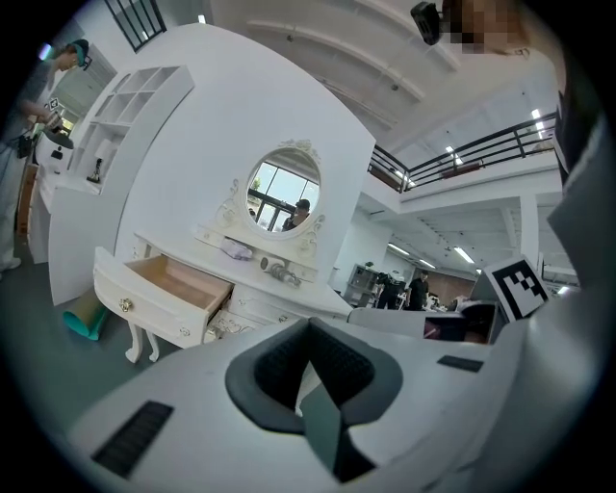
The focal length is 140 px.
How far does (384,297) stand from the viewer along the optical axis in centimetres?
346.5

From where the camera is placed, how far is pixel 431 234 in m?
3.272

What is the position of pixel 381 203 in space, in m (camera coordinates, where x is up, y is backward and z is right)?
(0.852, -2.787, 1.579)

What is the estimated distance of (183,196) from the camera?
2.462 feet

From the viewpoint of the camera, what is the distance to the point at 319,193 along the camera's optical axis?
3.023 feet

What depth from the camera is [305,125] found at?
0.860m

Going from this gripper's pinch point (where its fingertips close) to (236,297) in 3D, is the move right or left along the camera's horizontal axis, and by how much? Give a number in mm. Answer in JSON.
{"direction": "left", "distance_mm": 262}

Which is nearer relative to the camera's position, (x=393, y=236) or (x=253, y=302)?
(x=253, y=302)

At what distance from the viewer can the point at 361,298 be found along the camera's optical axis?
3975 millimetres

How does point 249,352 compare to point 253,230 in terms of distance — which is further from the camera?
point 253,230

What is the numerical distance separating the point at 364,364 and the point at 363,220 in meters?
4.194

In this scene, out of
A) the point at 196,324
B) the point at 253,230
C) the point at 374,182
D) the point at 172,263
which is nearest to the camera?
the point at 196,324

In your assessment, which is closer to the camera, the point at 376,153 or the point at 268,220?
the point at 268,220

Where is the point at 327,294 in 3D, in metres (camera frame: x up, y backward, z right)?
(-0.252, -0.703, 0.108)

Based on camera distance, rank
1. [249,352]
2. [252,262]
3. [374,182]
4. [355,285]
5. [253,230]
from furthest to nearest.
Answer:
[355,285], [374,182], [253,230], [252,262], [249,352]

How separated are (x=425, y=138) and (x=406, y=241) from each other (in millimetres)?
3411

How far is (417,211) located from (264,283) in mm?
3168

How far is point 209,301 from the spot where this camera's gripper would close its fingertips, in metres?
0.493

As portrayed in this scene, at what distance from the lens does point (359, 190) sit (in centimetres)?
101.9

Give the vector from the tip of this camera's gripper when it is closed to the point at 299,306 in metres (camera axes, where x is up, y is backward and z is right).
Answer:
(-0.173, -0.390, -0.031)

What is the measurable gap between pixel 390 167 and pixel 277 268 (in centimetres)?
386.4

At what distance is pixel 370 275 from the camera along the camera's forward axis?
4040mm

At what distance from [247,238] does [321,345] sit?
2.772 feet

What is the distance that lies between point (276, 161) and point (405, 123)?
17.001 feet

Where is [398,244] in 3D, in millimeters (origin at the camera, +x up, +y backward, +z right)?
(5, -4628, 3277)

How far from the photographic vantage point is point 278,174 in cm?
88.9

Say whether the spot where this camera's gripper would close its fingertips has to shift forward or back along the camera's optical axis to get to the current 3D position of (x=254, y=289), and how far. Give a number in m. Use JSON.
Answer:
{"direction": "forward", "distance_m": 0.373}
